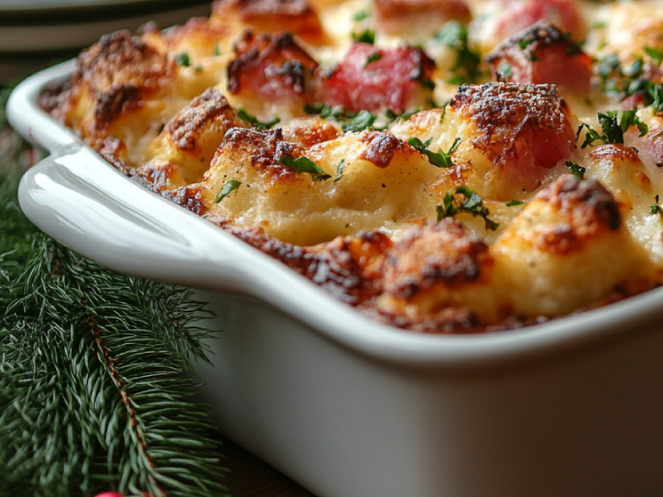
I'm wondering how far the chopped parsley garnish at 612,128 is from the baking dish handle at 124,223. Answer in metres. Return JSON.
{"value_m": 0.129}
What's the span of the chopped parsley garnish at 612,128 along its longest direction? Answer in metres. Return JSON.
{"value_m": 0.017}
